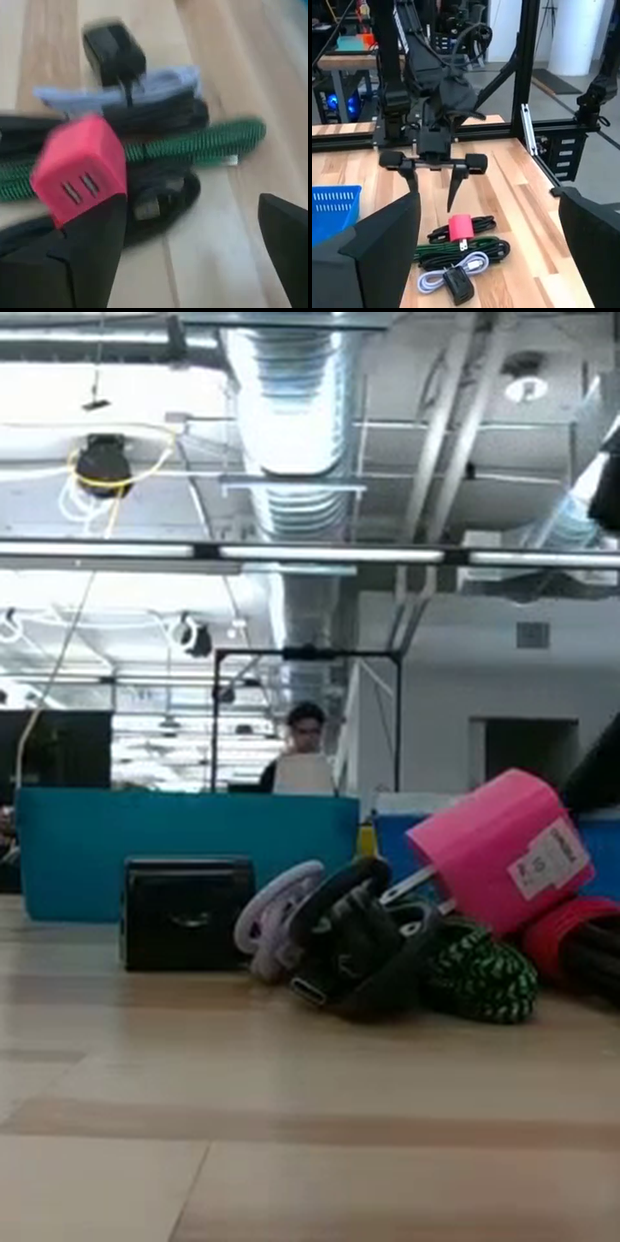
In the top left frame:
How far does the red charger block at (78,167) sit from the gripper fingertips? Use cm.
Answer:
approximately 4.9 cm
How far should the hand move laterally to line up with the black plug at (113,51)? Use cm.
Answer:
4.6 cm left
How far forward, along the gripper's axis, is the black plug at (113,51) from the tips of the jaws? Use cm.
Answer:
approximately 9.6 cm
